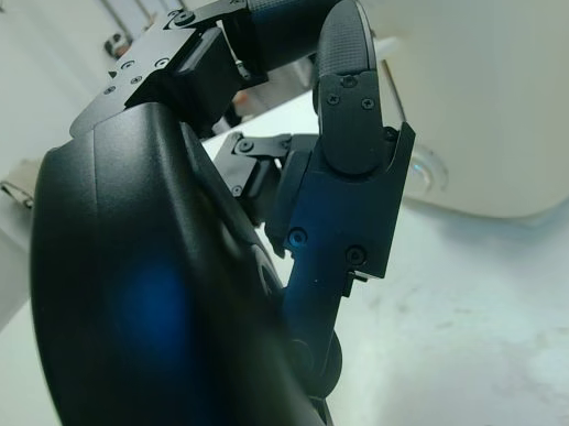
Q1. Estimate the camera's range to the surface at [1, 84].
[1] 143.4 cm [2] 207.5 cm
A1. 1

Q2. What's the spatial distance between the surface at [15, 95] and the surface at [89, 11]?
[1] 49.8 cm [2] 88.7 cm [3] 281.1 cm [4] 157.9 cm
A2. 2

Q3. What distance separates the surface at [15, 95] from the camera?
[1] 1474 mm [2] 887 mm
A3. 1

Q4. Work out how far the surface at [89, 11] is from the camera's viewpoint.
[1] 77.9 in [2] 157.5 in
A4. 1

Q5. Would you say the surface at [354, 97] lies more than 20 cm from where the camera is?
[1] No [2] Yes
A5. 1

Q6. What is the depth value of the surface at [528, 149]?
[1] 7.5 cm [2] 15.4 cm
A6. 2

